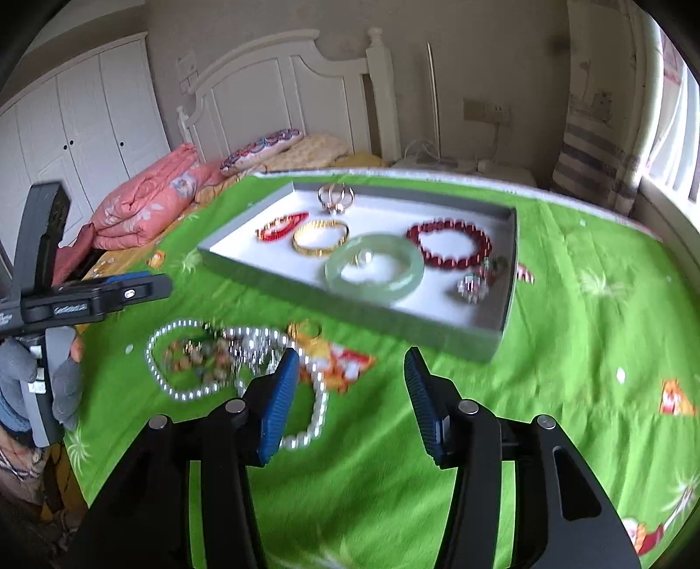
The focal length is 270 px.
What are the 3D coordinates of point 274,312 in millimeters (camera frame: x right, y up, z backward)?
(-62, -18, -210)

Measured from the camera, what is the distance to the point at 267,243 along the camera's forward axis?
0.291 metres

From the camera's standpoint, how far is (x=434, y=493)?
3.91 inches

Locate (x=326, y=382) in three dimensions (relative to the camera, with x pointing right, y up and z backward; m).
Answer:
(-0.016, -0.057, -0.158)

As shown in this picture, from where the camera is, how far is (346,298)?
17.0 centimetres

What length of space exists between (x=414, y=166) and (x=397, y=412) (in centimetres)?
89.3

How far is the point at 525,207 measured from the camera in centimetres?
28.5

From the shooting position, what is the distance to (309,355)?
17.5cm

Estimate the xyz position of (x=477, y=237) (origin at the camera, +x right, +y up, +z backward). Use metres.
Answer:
(0.119, 0.050, -0.236)

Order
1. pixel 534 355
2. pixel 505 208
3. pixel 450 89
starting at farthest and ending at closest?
pixel 450 89
pixel 505 208
pixel 534 355

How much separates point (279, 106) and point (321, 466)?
138.0 centimetres

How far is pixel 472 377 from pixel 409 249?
11.3 cm

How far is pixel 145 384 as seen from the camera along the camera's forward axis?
167mm

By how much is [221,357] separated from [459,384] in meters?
0.158

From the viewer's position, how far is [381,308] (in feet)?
0.521

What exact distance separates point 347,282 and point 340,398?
3.22 inches

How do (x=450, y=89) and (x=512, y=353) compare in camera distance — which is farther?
(x=450, y=89)

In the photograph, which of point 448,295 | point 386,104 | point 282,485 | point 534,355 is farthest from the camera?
point 386,104

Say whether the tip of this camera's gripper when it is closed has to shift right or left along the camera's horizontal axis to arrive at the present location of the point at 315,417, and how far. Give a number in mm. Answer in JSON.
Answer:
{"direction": "left", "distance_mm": 22}

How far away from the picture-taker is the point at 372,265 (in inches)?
9.20

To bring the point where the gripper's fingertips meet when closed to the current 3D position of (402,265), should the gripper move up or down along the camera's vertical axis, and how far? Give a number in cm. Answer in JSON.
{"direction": "up", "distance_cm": 5.7}

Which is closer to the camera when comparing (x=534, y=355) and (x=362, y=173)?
(x=534, y=355)

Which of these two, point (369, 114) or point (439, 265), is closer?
point (439, 265)

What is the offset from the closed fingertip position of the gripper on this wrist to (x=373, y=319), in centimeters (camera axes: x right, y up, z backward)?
(1.3, 1.7, -4.2)

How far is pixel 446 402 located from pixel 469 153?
3.439 ft

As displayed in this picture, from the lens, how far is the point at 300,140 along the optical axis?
3.289ft

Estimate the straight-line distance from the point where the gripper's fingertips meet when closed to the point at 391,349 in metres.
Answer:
0.046
